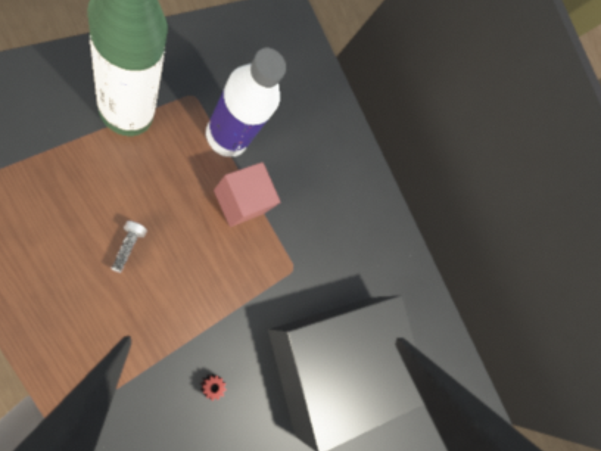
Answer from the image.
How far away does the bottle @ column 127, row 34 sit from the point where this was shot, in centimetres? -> 25.7 cm
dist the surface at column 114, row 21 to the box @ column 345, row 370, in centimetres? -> 38.6 cm
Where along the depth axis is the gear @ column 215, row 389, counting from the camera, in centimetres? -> 35.2 cm
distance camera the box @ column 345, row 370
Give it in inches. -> 15.1 in
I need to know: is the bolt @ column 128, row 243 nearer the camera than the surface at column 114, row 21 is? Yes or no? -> no
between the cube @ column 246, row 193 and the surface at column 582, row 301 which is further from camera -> the surface at column 582, row 301
